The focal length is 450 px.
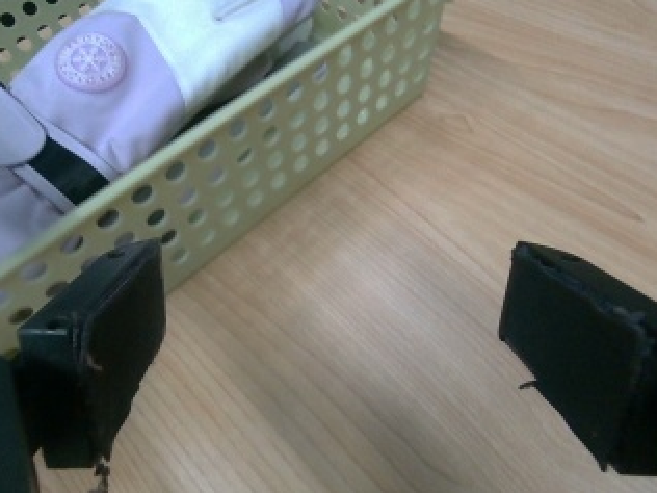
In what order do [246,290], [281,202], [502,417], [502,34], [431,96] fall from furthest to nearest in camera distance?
[502,34] > [431,96] > [281,202] > [246,290] > [502,417]

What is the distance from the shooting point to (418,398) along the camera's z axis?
0.617 feet

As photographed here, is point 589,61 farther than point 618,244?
Yes

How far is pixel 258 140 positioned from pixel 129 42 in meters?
0.08

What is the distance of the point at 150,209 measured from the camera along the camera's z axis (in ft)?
0.55

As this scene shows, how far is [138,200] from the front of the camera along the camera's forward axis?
16.1 centimetres

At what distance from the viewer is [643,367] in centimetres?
6.8

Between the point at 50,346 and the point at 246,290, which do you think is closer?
the point at 50,346

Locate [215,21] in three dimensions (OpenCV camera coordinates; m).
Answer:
(-0.053, -0.105, 0.207)

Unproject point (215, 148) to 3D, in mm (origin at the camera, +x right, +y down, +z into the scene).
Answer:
(-44, -38, 172)

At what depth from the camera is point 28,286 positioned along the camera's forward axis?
0.14m

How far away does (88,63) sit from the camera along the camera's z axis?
0.19 metres

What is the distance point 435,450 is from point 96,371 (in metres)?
0.15

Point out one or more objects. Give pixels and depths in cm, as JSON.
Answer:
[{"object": "white glove", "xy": [161, 61], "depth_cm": 19.9}, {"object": "perforated green basket", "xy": [285, 175], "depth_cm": 22.2}]

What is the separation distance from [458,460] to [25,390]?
0.530ft

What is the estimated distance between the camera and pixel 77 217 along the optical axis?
14.0cm

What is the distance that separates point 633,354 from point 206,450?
15.8 centimetres

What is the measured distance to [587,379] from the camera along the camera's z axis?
0.08 m
